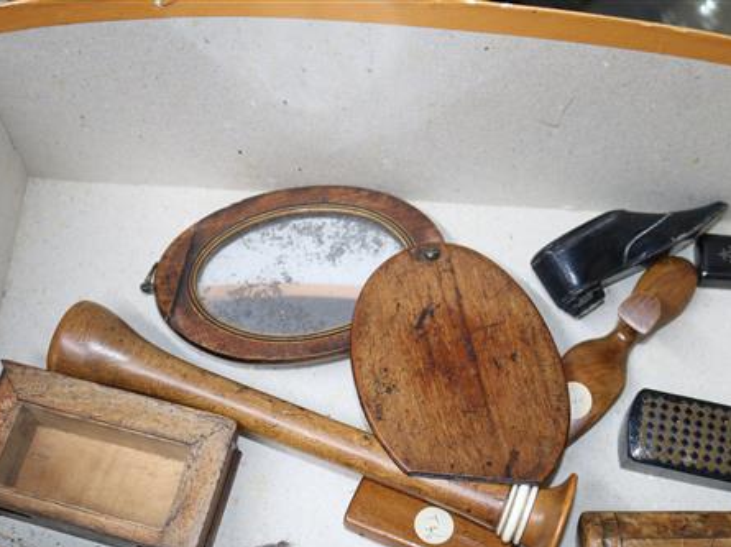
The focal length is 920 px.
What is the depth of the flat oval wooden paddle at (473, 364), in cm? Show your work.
Edge pixels: (459, 244), (459, 479)
True span ≈ 8.3 cm
Span in pixels = 479 - 244 = 235 px
Distance = focal length * true span / span in pixels = 920 * 8.3 / 235 = 32.5 cm
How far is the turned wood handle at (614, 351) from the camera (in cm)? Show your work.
Edge pixels: (694, 265), (567, 438)
True span ≈ 8.3 cm
Span in pixels = sqrt((694 - 567)^2 + (438 - 265)^2) = 215 px
Distance = focal length * true span / span in pixels = 920 * 8.3 / 215 = 35.5 cm
